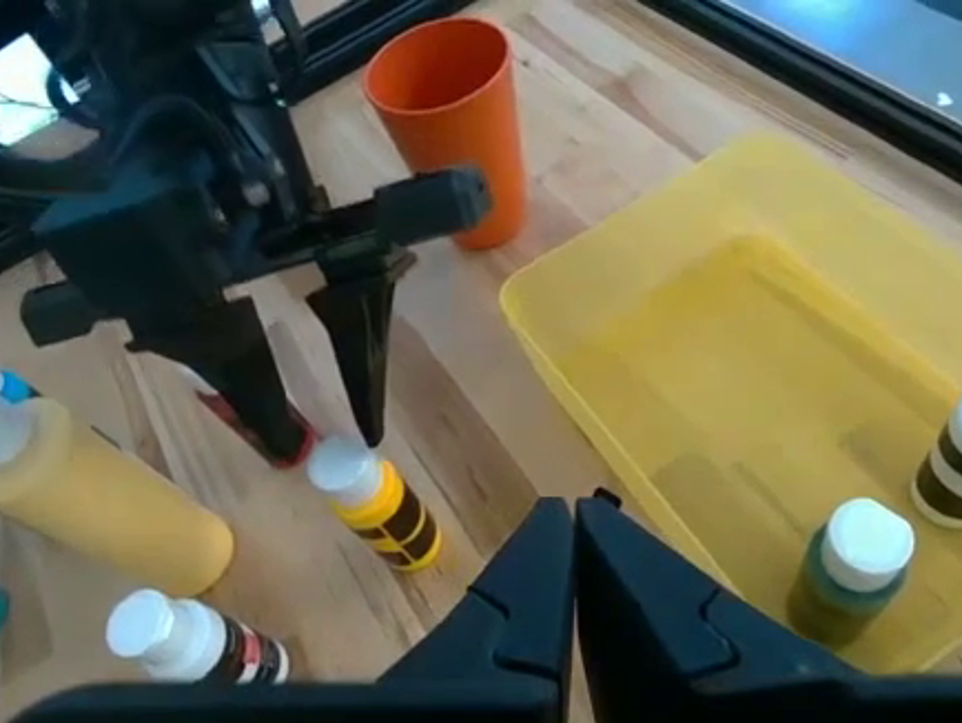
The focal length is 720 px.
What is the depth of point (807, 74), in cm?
49.5
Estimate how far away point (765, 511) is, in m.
0.356
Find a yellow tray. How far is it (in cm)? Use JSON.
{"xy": [761, 333], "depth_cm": 40.9}
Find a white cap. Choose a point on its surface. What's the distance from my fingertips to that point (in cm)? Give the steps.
Where the fingertips would meet: pixel (583, 524), depth ≈ 10.9 cm
White cap: pixel (865, 553), depth ≈ 23.8 cm
Ahead = object depth − fingertip depth = 23.8 − 10.9 = 12.9 cm
Right of the fingertips ≈ 10.6 cm
Down from the fingertips ≈ 3.2 cm
Distance = √(ahead² + right² + down²) = √(12.9² + 10.6² + 3.2²) = 17.0 cm
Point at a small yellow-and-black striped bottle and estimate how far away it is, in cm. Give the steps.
Location: (353, 475)
Opposite edges: (350, 528), (400, 478)
Size in pixels = √((400 − 350)² + (528 − 478)²) = 71 px
True size ≈ 3.2 cm
Depth = focal length × true size / size in pixels = 720 × 3.2 / 71 = 32.5 cm
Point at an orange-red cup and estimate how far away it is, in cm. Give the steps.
Location: (466, 134)
Opposite edges: (393, 141), (518, 127)
Size in pixels = √((518 − 393)² + (141 − 127)²) = 126 px
True size ≈ 7.2 cm
Depth = focal length × true size / size in pixels = 720 × 7.2 / 126 = 41.1 cm
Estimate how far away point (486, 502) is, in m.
0.390
